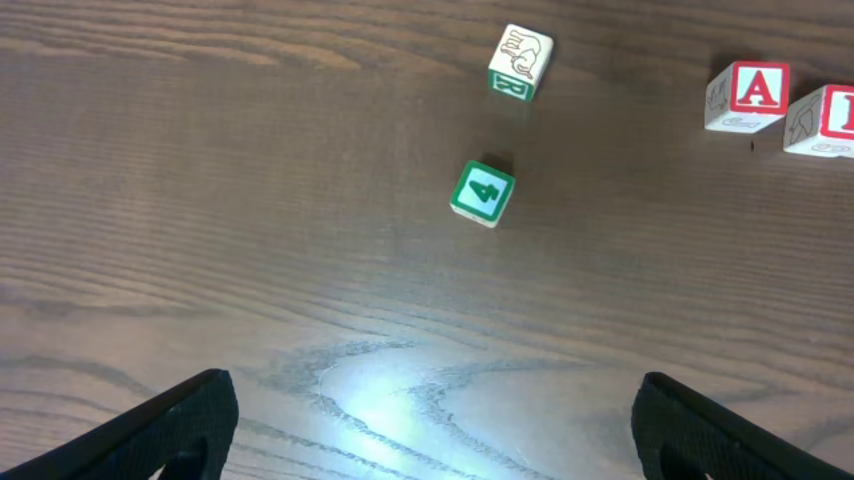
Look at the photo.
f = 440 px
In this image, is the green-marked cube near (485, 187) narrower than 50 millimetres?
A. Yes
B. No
A
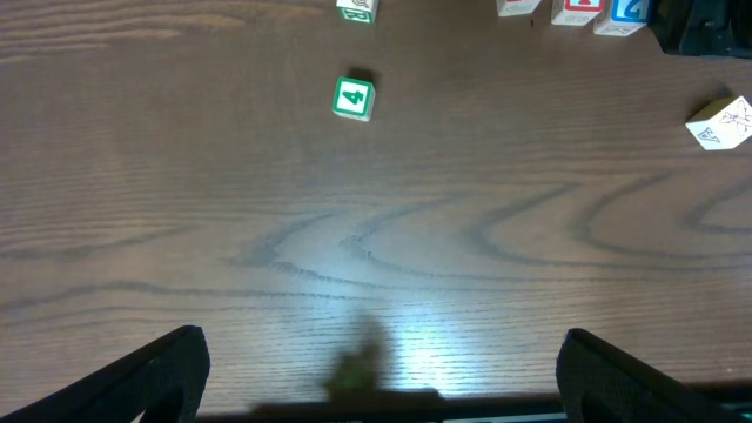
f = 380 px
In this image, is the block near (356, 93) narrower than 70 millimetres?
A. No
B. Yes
B
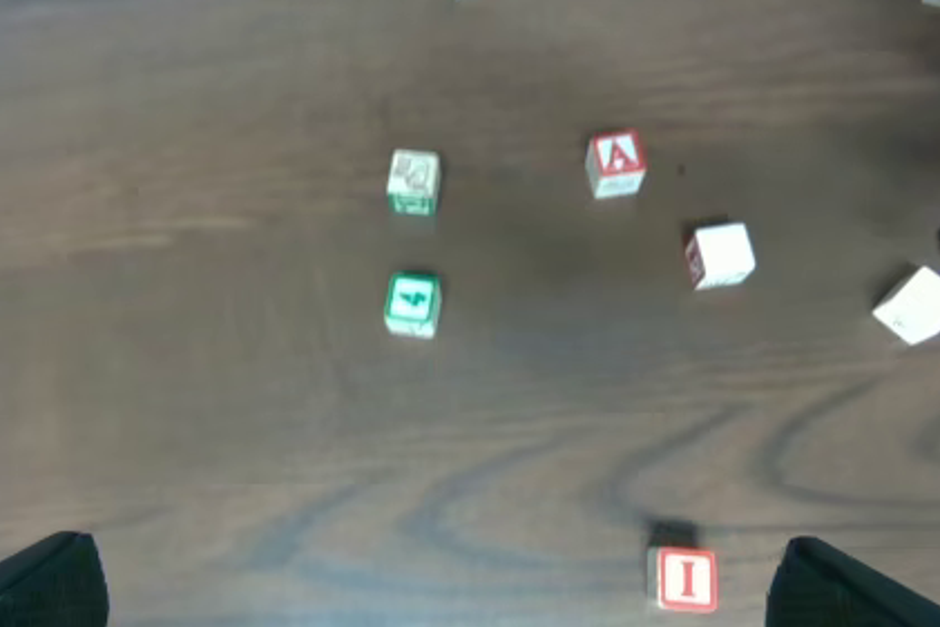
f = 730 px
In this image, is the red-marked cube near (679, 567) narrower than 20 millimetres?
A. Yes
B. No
B
